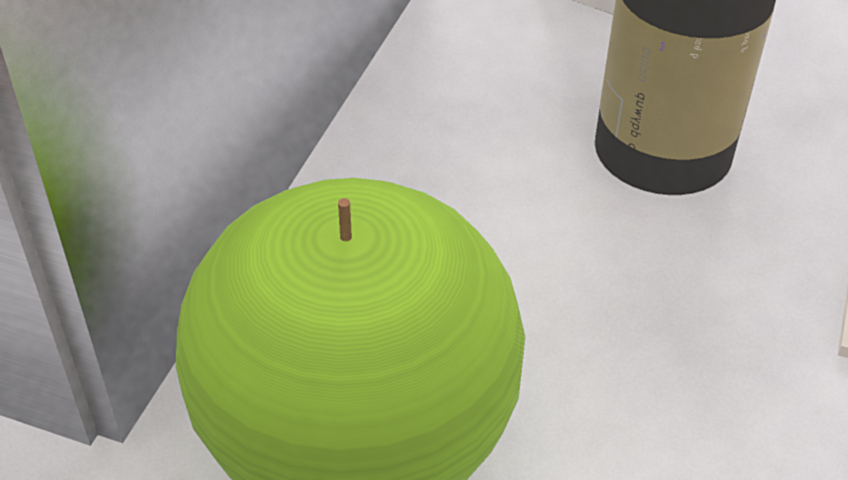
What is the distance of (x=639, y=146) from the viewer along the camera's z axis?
0.351 meters

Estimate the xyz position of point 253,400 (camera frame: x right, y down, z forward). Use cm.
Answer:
(-3.4, 3.2, 23.7)

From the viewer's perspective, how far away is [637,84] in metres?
0.338

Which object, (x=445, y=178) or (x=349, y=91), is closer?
(x=445, y=178)

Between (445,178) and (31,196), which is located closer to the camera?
(31,196)

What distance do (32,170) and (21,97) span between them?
0.018 meters

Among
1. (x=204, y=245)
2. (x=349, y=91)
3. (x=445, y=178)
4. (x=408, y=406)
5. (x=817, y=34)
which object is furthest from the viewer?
(x=817, y=34)

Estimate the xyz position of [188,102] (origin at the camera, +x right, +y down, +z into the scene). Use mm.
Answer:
(-57, -33, 282)

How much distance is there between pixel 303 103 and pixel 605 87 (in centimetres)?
9.1

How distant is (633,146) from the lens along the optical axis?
0.353 meters

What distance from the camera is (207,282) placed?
0.826 ft

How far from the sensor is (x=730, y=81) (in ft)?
1.088

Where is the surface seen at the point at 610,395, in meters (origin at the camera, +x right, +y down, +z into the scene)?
(0.049, 0.041, 0.308)

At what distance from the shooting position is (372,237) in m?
0.245

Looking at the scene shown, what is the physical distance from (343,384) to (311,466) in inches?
0.78

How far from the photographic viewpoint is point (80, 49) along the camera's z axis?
0.232 meters

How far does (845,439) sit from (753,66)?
0.351 ft

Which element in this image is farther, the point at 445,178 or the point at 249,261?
the point at 445,178

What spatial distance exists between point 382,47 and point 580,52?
0.069 m

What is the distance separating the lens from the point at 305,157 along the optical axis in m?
0.369

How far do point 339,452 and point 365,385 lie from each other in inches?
0.59

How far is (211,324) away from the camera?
24.5cm

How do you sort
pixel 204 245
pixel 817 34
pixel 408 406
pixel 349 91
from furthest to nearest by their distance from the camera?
1. pixel 817 34
2. pixel 349 91
3. pixel 204 245
4. pixel 408 406
